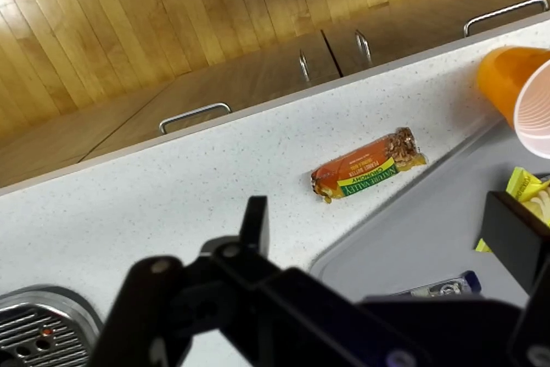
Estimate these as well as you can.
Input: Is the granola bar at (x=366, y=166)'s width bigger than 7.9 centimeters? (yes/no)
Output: No
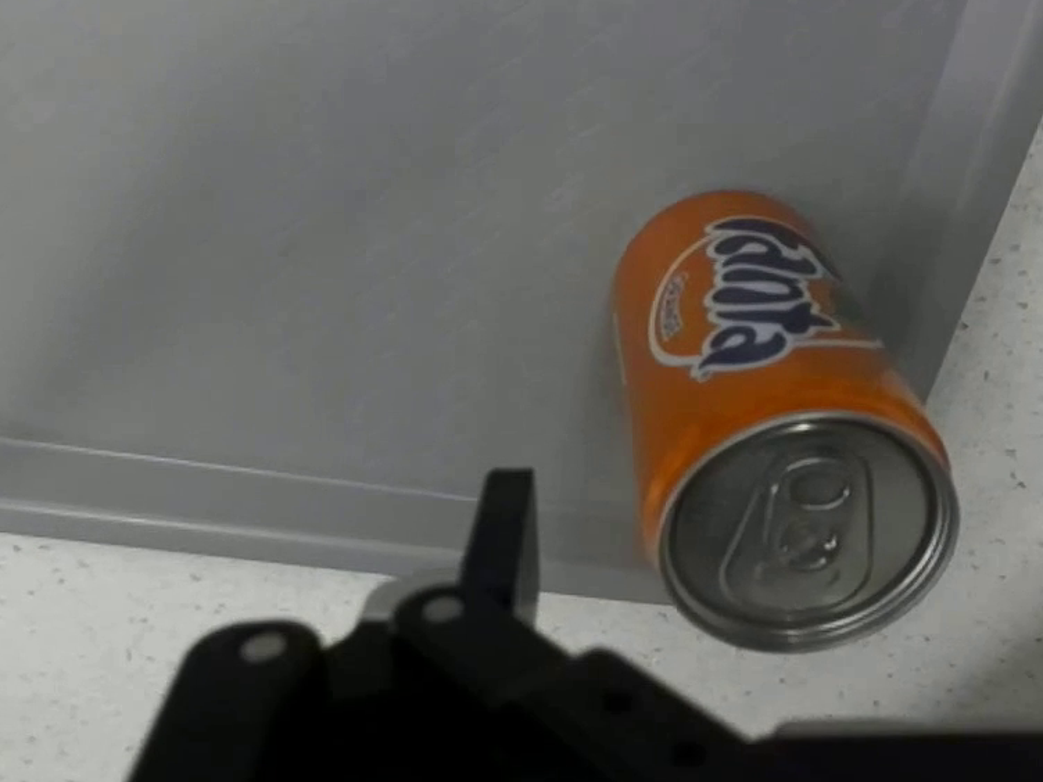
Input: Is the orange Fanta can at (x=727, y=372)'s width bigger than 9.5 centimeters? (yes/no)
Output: No
